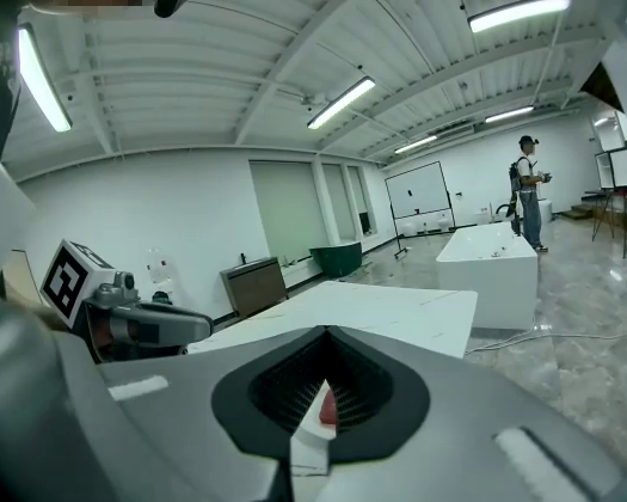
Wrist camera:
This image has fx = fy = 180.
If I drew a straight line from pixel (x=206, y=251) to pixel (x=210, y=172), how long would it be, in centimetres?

Somewhere around 127.9 cm.

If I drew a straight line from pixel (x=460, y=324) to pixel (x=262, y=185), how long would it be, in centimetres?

Somewhere around 360.1 cm.

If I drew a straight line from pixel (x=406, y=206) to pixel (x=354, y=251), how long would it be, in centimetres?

Somewhere around 145.3 cm.

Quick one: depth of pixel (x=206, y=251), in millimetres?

I'd estimate 2611 mm.

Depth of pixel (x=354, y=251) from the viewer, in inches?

It's about 136.0 in away.

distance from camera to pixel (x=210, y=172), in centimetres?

I'd say 264.1 cm.

